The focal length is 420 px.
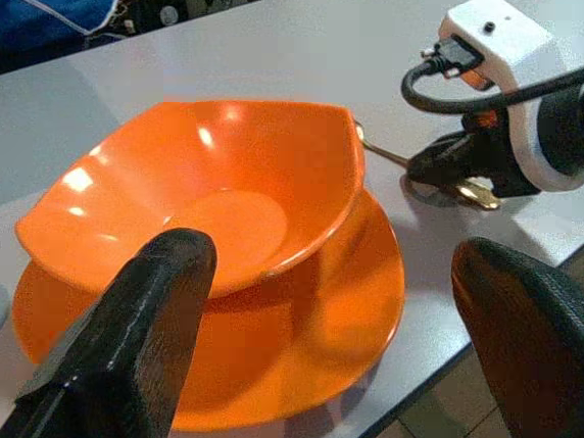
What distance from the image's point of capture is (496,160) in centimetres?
24.1

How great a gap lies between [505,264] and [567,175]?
0.591 feet

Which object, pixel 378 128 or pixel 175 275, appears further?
pixel 378 128

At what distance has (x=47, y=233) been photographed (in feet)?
0.701

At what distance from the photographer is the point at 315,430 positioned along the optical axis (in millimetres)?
180

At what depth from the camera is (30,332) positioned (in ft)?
0.734

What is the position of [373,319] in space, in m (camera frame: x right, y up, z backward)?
(0.040, -0.050, -0.206)

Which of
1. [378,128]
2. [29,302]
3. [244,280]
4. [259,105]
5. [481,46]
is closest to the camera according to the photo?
[244,280]

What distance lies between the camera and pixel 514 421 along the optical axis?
0.249ft

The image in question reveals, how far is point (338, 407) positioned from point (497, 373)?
0.120 m

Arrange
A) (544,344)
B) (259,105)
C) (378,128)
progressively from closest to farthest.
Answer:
(544,344)
(259,105)
(378,128)

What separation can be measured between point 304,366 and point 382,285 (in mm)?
60

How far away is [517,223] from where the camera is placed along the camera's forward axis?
25.4 centimetres

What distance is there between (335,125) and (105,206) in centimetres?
15.1

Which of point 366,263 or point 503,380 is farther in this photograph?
point 366,263

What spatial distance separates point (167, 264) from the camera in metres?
0.076

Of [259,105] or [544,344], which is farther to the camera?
[259,105]

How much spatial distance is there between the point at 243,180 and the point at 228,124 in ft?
0.141

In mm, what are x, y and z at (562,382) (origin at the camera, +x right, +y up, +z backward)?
(41, -25, -62)

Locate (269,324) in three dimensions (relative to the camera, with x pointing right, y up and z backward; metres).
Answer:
(-0.012, -0.054, -0.216)

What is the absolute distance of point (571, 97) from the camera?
0.639ft

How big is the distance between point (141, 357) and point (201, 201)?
234 mm

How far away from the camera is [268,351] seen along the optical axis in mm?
204
